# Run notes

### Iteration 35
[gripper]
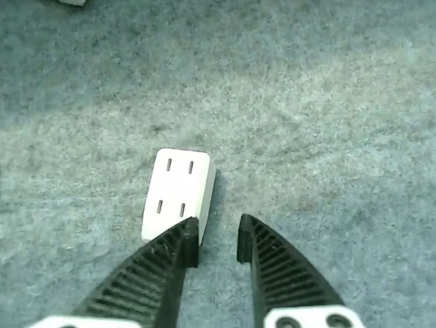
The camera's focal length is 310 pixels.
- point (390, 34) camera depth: 19 centimeters
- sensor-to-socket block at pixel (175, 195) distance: 15 centimeters
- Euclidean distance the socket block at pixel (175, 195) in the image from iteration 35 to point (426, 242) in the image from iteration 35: 13 centimeters

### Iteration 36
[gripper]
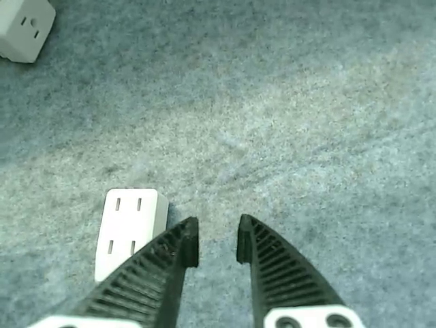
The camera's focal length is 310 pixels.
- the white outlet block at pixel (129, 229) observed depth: 16 centimeters
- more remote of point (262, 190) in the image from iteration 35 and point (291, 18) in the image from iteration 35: Point (291, 18) in the image from iteration 35
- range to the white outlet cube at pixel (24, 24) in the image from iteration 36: 21 centimeters

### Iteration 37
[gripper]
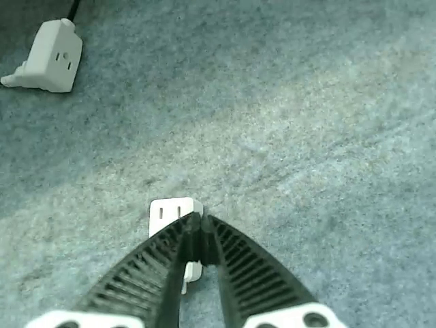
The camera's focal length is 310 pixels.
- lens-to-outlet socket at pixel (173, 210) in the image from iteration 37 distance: 19 centimeters
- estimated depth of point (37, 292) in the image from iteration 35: 17 centimeters
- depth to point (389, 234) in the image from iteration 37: 18 centimeters
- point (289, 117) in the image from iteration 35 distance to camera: 18 centimeters
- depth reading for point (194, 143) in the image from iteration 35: 18 centimeters
